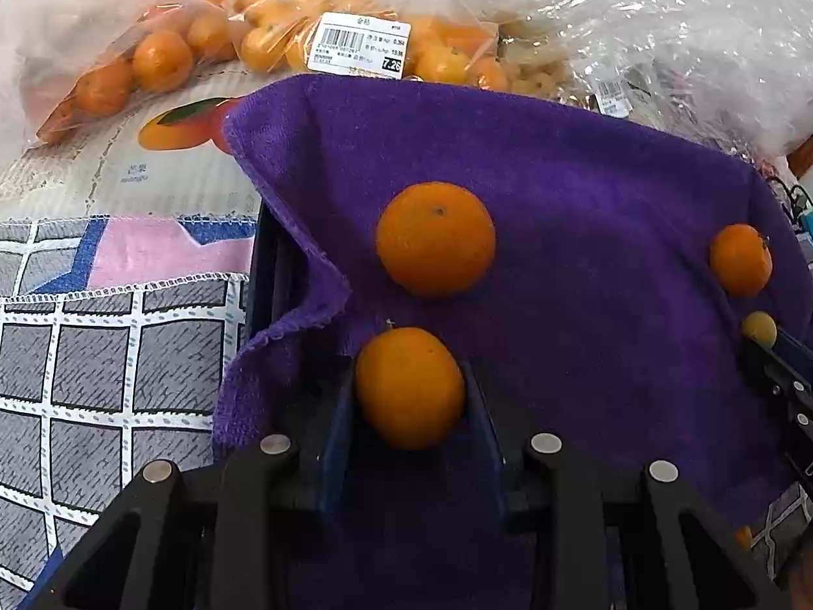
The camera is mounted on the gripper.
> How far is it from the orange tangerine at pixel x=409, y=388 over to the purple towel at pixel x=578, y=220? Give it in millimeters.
Roughly 133 mm in a straight line.
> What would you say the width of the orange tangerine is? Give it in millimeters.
About 29 mm across.
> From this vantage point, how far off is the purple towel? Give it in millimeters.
Close to 185 mm.
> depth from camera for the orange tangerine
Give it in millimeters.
98 mm, roughly.
